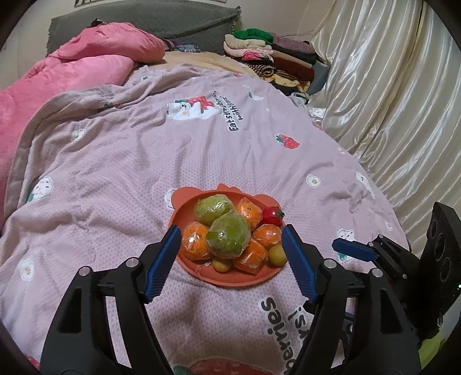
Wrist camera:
closer to viewer the tan round fruit at 277,258 vs the orange plate ... The tan round fruit
the green fruit at 228,236 grasp width ... 4.1 cm
